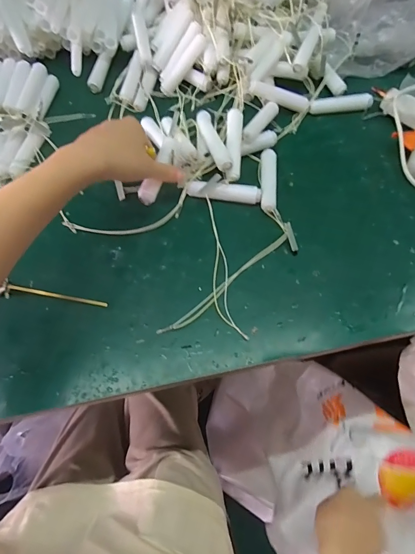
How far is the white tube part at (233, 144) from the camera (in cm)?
42.7
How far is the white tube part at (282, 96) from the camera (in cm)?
48.0
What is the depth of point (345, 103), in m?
0.481
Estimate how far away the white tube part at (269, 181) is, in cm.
43.0
